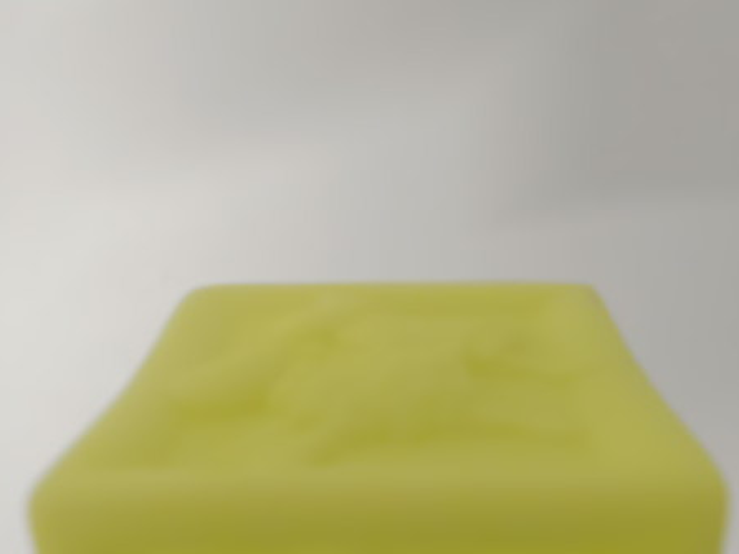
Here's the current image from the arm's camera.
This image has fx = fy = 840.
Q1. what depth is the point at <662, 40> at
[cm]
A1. 19.3 cm

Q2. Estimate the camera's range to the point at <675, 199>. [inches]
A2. 8.0 in

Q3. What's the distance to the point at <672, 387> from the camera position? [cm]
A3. 21.8 cm

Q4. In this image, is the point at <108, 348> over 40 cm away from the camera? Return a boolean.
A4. false

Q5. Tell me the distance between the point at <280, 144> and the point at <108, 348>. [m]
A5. 0.070 m

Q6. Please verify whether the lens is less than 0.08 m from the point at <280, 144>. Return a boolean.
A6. false

